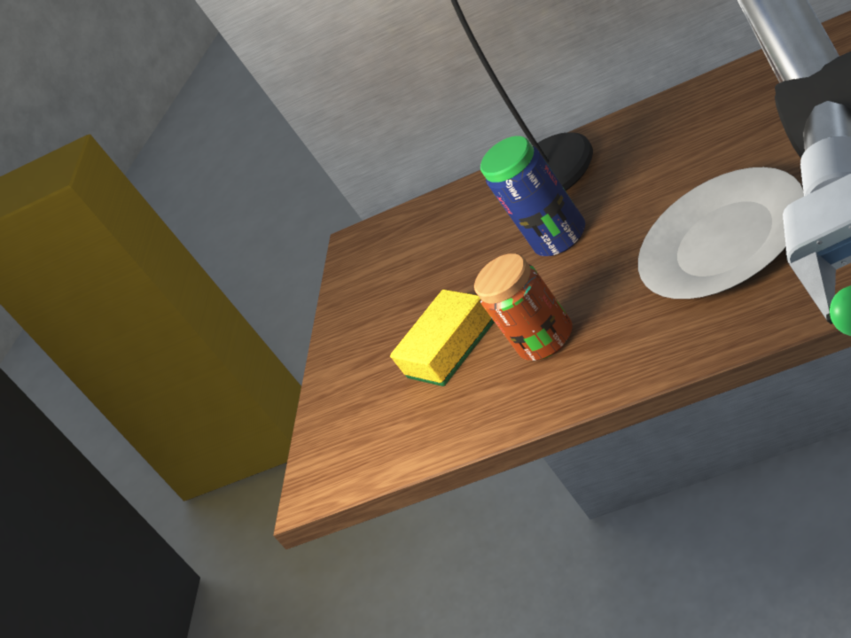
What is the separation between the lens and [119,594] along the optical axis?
3355mm

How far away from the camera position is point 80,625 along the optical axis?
322.9 cm

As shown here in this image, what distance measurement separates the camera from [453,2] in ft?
7.48

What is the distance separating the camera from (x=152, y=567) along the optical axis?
3.47 metres

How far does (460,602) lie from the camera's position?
10.399 ft

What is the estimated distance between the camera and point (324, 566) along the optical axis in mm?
3426

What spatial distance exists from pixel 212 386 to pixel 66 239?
40.2 centimetres

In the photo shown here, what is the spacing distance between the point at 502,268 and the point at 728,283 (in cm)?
24.8

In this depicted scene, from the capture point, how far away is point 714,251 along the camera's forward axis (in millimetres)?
2153

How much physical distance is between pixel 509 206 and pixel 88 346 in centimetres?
147.1

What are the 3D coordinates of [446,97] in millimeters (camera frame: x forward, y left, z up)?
(2628, -28, 296)

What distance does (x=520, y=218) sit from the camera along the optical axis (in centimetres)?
228.2

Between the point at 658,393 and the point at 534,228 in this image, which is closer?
the point at 658,393

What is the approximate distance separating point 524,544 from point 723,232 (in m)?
1.13

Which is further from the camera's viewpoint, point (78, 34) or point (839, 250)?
point (78, 34)

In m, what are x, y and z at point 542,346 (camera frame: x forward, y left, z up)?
(2.170, -0.130, -0.031)

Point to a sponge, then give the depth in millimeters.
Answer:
[442,338], 2250 millimeters
